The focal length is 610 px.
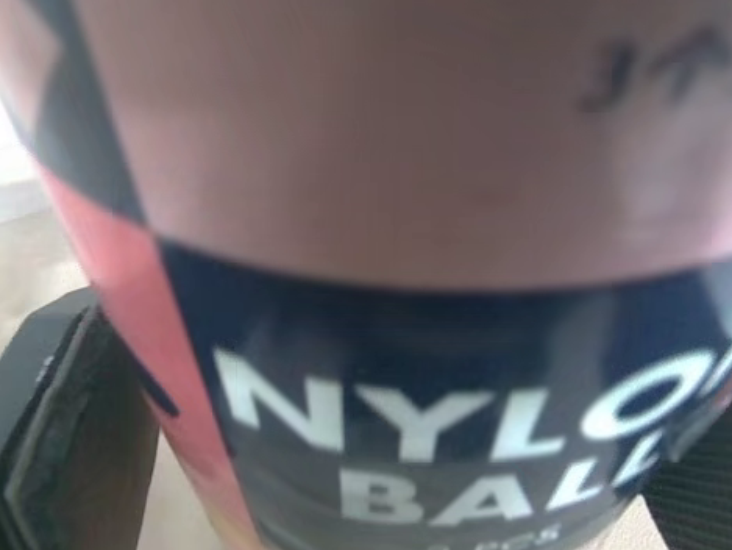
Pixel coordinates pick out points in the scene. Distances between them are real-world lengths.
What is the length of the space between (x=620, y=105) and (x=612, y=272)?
13 millimetres

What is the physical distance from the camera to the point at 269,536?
6.7 cm

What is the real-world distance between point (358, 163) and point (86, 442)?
42 millimetres

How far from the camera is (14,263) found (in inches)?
5.39

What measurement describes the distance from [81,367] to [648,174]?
0.179 feet

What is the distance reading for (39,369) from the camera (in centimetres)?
6.0

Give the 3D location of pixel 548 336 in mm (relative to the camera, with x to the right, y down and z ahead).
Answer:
(14, 5, 49)

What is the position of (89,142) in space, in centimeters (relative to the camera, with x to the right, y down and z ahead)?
(-2.1, -1.0, 4.4)

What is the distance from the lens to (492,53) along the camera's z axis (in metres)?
0.034

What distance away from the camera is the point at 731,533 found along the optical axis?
0.226 feet

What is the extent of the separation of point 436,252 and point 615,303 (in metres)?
0.015

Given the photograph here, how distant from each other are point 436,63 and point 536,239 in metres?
0.015

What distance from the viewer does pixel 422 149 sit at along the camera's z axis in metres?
0.038

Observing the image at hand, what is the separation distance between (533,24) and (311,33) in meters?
0.012

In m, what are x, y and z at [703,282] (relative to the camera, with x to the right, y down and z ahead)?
(0.025, 0.000, 0.048)

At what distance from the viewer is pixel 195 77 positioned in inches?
1.47

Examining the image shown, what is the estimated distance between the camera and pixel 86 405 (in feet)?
0.195

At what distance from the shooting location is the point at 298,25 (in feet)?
0.111
